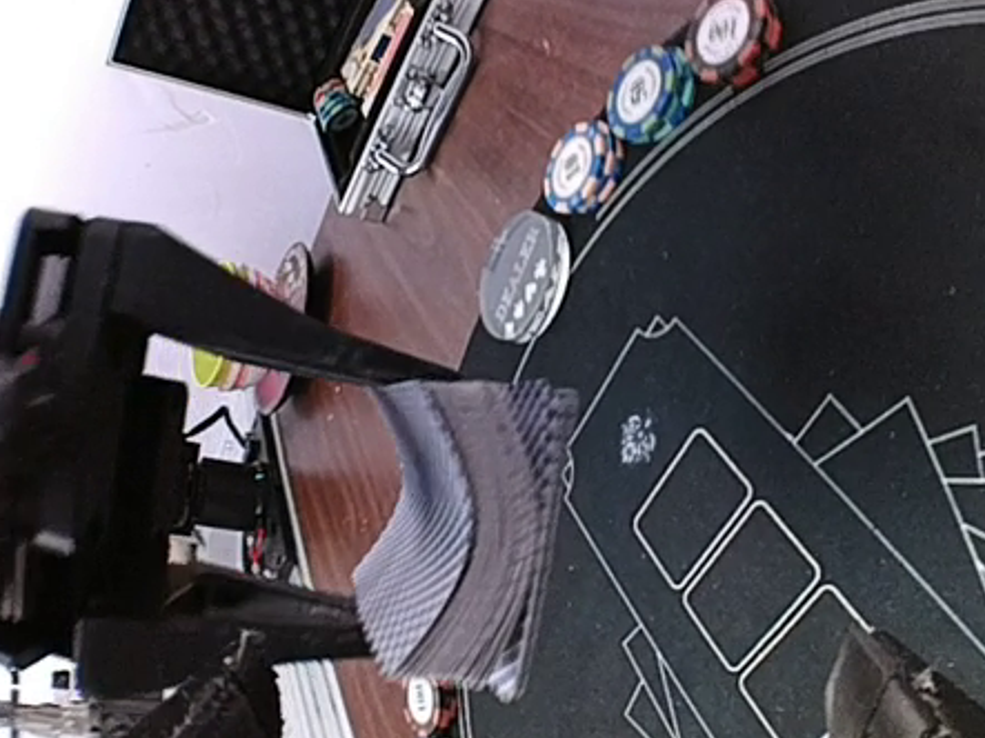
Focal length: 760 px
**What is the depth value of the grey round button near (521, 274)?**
13.4 in

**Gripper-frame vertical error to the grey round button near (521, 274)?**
down by 1.8 in

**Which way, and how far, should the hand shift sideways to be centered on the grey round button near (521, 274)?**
left by 0.6 in

